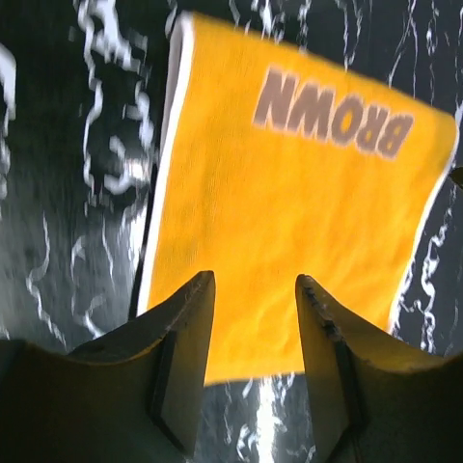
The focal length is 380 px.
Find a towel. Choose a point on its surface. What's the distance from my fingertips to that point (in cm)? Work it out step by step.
Where the fingertips would meet: pixel (255, 284), depth: about 14.9 cm
Towel: pixel (300, 166), depth: about 27.7 cm
Ahead = object depth - fingertip depth = 27.7 - 14.9 = 12.8 cm
Right of the fingertips: about 3.2 cm
Down from the fingertips: about -7.0 cm
Straight-line distance = sqrt(ahead^2 + right^2 + down^2) = sqrt(12.8^2 + 3.2^2 + (-7.0)^2) = 14.9 cm
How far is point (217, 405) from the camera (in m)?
0.310
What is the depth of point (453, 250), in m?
0.413
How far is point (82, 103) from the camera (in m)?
0.210
